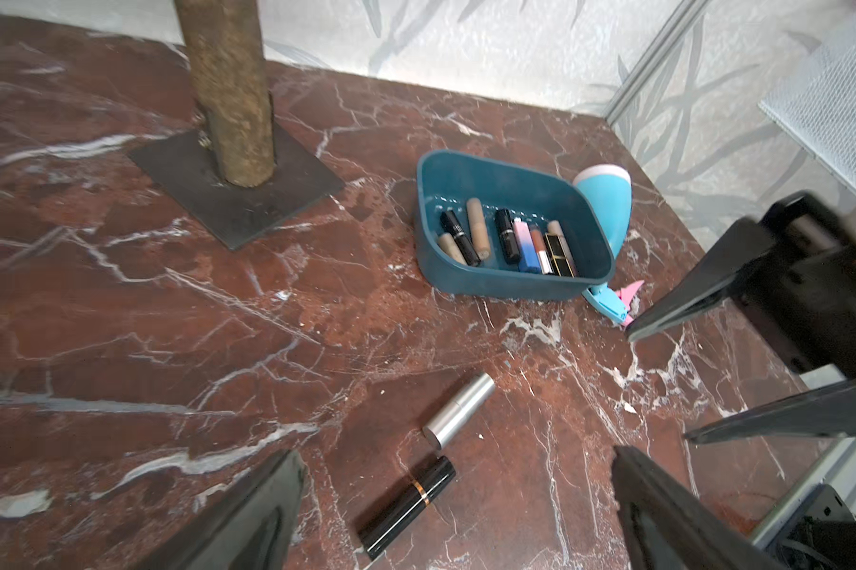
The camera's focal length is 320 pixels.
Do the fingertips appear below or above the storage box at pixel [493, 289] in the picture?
Below

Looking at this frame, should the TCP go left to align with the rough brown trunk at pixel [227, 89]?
Yes

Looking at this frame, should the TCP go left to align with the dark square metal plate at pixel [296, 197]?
Yes

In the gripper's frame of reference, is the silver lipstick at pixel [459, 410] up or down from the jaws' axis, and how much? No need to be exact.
Down by 13 centimetres

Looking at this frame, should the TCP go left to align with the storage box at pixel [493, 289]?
No

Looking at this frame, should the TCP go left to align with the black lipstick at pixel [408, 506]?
Yes

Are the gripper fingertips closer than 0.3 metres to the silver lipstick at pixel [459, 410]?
Yes

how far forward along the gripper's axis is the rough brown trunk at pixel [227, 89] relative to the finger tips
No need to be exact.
23 centimetres

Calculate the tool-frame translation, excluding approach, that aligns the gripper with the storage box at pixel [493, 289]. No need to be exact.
Right by 4 centimetres; down by 7 centimetres

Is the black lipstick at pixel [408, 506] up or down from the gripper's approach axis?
Down

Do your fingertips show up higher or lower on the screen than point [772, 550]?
Higher

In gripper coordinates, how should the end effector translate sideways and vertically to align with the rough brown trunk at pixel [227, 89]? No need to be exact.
Left by 18 centimetres; up by 10 centimetres

